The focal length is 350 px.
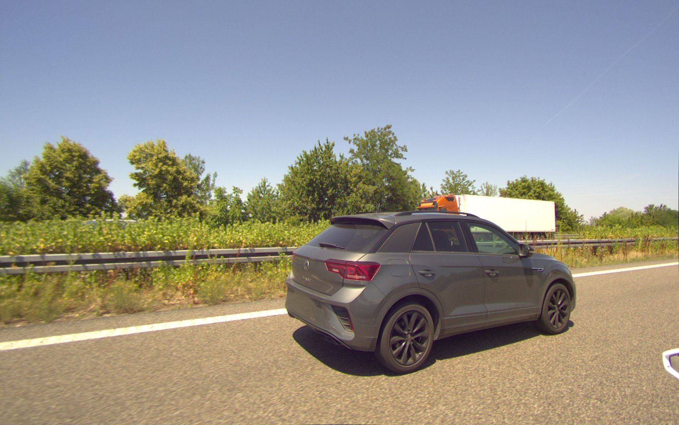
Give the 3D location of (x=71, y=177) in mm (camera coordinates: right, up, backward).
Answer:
(-19439, 2609, -25067)

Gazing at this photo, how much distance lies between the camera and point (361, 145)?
43.0 metres

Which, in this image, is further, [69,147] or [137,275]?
[69,147]

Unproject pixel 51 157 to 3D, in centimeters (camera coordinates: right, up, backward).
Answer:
(-2062, 395, -2471)

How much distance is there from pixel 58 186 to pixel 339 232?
30.3 metres

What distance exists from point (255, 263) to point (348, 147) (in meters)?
39.1

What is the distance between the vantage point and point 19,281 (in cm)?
579

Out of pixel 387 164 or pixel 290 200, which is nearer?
pixel 290 200

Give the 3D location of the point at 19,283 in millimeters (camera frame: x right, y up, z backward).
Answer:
(-5238, -1074, -5662)

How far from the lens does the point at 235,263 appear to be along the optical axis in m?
2.60

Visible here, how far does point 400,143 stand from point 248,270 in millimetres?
41802

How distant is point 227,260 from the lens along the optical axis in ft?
8.43

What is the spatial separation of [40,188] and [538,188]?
5929 cm

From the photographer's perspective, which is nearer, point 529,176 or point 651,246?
point 651,246

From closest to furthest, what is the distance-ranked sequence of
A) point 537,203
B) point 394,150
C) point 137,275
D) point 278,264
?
point 137,275 < point 278,264 < point 537,203 < point 394,150

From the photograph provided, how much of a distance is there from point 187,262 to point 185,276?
0.11 metres

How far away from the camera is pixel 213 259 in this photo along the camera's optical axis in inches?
101

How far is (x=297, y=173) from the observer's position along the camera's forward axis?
37.4 meters

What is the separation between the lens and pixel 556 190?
59.1 m

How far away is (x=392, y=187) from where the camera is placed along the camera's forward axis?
42542mm

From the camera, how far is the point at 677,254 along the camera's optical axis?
15.7m

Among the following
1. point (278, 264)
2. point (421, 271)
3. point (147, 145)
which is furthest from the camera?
point (147, 145)

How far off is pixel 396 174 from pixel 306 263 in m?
36.9
